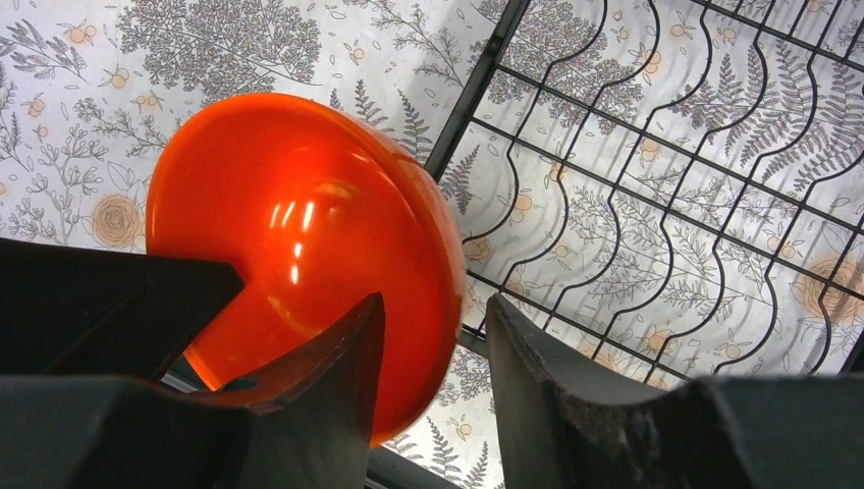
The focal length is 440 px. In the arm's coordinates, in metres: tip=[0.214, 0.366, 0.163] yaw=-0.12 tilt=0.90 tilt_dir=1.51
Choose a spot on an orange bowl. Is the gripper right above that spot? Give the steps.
Orange bowl: at (292, 198)
Spot straight below the gripper: (455, 282)
Gap right in the image ≈ -0.062 m
Gap up in the image ≈ 0.042 m
Image right, in the arm's axes = (cos(yaw), sin(yaw)) = (cos(-0.12), sin(-0.12)) = (0.993, -0.120)
Image up, in the arm's axes = (-sin(yaw), cos(yaw)) = (0.120, 0.993)
Move = gap right × image right + gap up × image up = -0.062 × (0.993, -0.120) + 0.042 × (0.120, 0.993) = (-0.057, 0.049) m
New position = tip + move = (0.214, 0.366) + (-0.057, 0.049) = (0.157, 0.415) m
Length of the move = √((-0.057)² + 0.049²) = 0.075 m
Lined up (within 0.02 m)? 0.075 ≥ 0.02, so no
